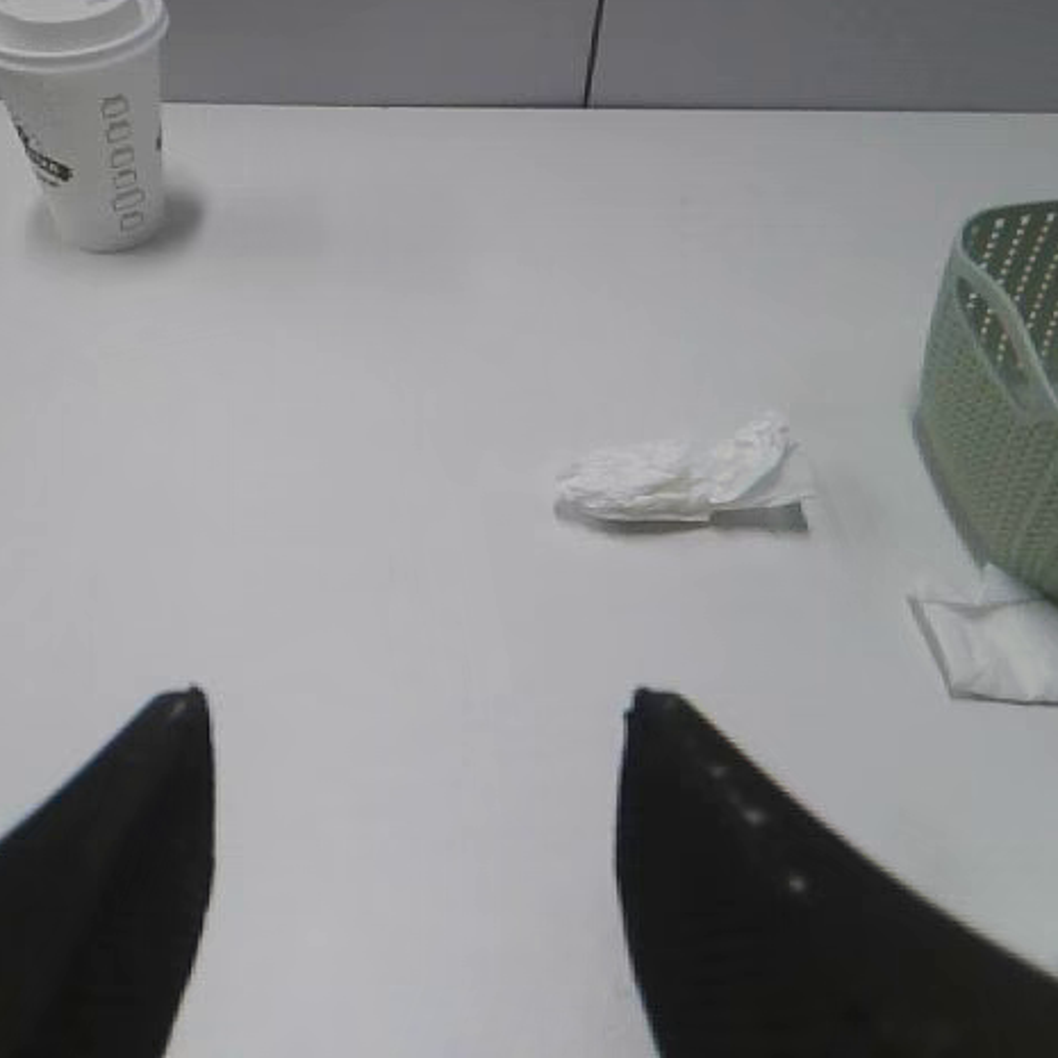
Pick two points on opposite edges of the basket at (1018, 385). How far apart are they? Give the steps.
Physical size ≈ 15.3 cm
Edge pixels: (1017, 205), (1017, 574)
Size in pixels = 574 - 205 = 369 px
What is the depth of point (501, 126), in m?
0.68
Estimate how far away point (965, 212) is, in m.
0.63
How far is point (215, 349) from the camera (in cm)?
53.4
